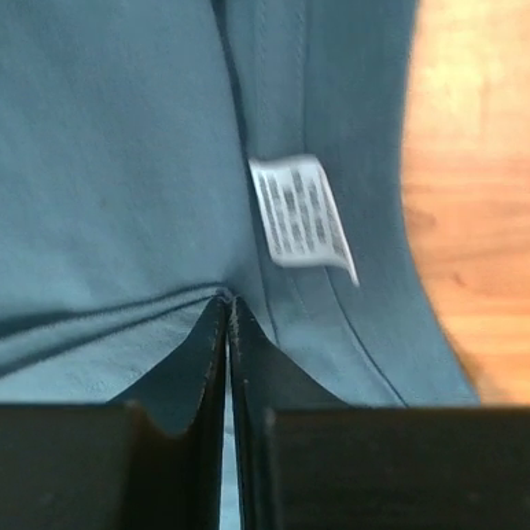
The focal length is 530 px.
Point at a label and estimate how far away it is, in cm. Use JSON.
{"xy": [295, 197], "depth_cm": 12.4}
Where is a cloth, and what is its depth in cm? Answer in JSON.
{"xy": [41, 96], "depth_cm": 12.9}
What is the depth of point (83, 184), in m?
0.140
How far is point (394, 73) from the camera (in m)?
0.110
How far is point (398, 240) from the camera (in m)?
0.131
